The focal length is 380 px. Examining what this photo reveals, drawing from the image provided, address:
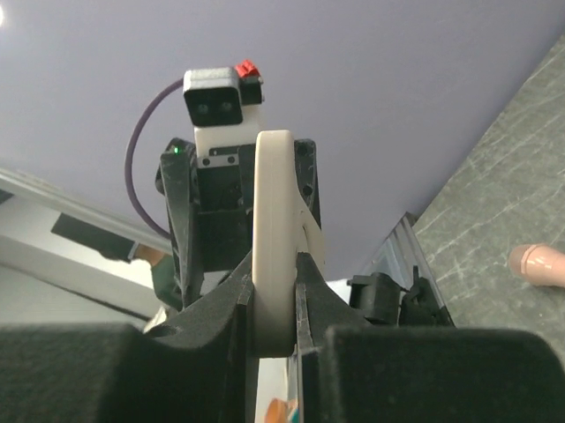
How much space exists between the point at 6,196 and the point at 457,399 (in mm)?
4118

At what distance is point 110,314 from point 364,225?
3.058m

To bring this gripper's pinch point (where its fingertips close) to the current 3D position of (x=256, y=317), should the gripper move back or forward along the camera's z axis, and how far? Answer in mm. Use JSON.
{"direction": "back", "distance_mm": 43}

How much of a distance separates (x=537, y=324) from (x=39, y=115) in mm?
906

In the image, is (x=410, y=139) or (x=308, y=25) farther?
(x=410, y=139)

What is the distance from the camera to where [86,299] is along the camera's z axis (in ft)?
10.832

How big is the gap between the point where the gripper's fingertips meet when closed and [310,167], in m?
0.148

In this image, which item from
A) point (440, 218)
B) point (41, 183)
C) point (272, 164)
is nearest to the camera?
point (272, 164)

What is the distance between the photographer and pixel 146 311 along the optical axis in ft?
11.139

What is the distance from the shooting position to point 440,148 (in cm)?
75.4

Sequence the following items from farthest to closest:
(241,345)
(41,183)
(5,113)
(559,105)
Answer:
(41,183) > (5,113) > (559,105) > (241,345)

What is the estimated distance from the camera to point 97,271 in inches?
127.72

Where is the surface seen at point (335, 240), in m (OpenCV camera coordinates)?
(0.124, 0.066, 0.883)

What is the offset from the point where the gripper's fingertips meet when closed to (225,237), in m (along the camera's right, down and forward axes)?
(-0.045, 0.003, 0.159)

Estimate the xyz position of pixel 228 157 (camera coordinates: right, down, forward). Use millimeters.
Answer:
(-43, -44, 310)

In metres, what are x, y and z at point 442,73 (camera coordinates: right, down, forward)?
(0.292, -0.251, 0.682)

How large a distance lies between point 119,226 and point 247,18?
0.510 metres

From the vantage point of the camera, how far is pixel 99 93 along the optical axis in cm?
73.7

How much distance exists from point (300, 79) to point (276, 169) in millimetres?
634

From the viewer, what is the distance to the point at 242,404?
0.088 metres

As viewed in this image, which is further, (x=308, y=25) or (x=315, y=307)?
(x=308, y=25)

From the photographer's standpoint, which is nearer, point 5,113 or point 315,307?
point 315,307

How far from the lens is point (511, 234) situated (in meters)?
0.530

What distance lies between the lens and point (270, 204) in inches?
4.42

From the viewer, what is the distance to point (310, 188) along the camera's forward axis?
28.3 cm

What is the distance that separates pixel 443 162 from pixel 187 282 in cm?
67.1

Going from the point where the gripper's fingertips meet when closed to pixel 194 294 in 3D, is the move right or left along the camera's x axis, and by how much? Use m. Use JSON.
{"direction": "left", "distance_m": 0.054}
